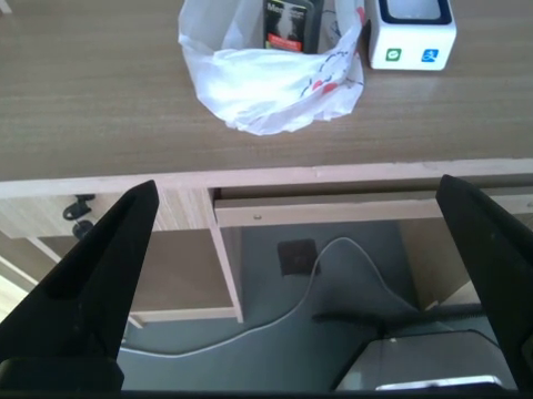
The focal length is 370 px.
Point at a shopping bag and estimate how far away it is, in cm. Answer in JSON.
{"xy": [262, 89], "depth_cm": 36.9}
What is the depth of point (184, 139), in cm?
41.1
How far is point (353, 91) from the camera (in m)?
0.41
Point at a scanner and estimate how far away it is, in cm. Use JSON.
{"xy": [412, 33], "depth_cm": 43.4}
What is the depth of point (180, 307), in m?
0.91
